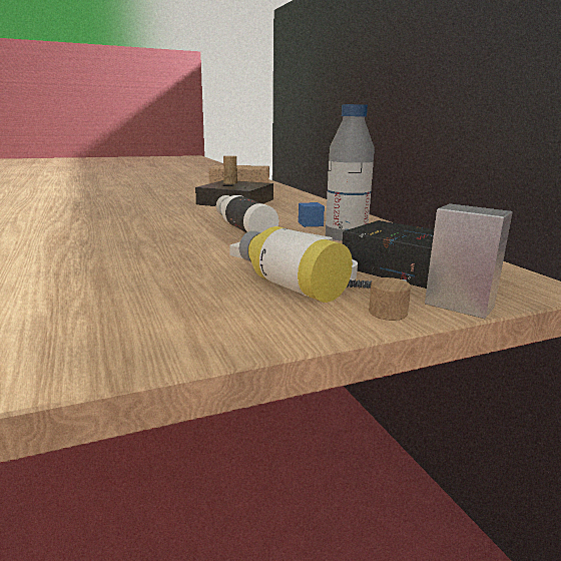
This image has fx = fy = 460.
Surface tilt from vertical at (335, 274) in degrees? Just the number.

0

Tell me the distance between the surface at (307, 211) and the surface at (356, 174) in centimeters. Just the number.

11

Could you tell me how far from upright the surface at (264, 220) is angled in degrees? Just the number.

0

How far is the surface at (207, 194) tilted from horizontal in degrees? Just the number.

90

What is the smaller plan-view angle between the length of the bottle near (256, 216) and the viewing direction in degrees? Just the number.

29

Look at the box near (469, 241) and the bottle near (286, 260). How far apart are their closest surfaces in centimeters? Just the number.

6

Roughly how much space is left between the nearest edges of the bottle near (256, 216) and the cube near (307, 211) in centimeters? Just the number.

6

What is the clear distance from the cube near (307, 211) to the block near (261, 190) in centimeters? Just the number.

12

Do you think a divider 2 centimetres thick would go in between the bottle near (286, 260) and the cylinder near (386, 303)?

Yes

